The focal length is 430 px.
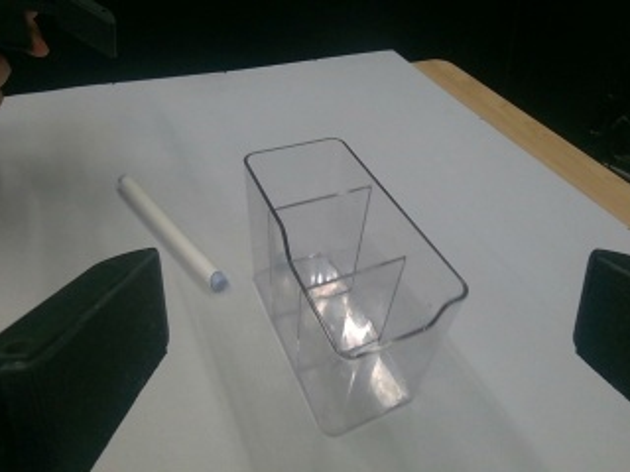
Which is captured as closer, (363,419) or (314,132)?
(363,419)

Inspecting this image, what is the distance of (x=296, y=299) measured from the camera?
0.212 meters

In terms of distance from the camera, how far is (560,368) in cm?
27.5

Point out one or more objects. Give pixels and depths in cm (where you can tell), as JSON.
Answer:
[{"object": "marker", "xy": [170, 233], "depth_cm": 31.8}, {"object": "organizer", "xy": [353, 274]}]

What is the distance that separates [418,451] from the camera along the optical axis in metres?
0.232

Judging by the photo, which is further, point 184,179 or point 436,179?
point 436,179

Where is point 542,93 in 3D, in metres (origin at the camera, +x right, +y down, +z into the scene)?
(0.891, -0.559, 1.650)

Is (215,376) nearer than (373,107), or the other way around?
(215,376)

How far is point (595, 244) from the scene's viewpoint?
0.363 m

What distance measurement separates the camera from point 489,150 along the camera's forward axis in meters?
0.455

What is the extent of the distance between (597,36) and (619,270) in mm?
1937

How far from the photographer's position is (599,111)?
179.8 centimetres

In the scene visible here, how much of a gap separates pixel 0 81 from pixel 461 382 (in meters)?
0.355

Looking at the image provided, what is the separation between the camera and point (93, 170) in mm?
375

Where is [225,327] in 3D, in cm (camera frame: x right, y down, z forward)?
(-5.7, 5.9, 27.7)

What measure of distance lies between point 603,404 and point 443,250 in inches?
5.69

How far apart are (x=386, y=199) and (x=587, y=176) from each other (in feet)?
1.174

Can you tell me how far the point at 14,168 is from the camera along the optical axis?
14.48 inches
